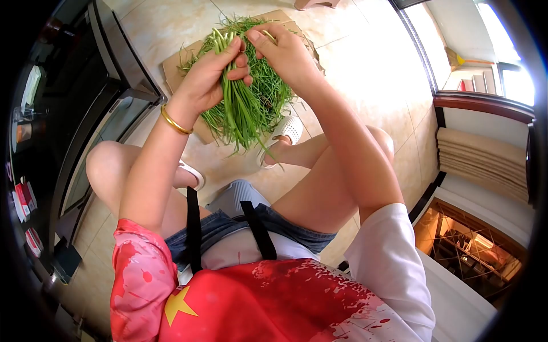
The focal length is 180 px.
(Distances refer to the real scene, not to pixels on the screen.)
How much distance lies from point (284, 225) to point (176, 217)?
9.56 inches

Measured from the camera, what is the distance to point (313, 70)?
199 millimetres

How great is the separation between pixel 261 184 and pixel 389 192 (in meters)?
0.563

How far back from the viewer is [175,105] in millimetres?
203

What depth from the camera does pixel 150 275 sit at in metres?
0.147

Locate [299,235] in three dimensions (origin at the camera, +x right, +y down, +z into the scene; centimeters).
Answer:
(6.0, 16.4, 37.8)

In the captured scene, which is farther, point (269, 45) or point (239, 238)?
point (239, 238)

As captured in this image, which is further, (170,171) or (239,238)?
(239,238)

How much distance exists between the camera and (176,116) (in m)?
0.210

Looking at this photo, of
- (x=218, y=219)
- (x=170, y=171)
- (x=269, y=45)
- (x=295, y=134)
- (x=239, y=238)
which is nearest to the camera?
(x=269, y=45)

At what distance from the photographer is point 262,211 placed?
1.563 ft

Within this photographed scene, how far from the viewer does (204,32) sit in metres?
0.536

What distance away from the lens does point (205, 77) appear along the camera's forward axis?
200 mm

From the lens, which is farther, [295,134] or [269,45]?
[295,134]

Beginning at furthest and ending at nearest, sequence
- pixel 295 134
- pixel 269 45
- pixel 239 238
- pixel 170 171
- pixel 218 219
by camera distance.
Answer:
pixel 295 134, pixel 218 219, pixel 239 238, pixel 170 171, pixel 269 45

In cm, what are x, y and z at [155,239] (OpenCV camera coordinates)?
(-17.3, 11.0, 19.7)

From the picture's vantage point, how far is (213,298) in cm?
18.0

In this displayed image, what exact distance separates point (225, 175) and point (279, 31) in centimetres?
60.3

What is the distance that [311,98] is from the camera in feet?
0.700

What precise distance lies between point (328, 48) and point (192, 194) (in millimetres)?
846

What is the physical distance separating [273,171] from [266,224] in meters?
0.379

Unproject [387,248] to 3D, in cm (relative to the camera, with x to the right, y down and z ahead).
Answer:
(15.4, 11.4, 18.1)

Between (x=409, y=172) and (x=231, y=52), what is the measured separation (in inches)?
53.52
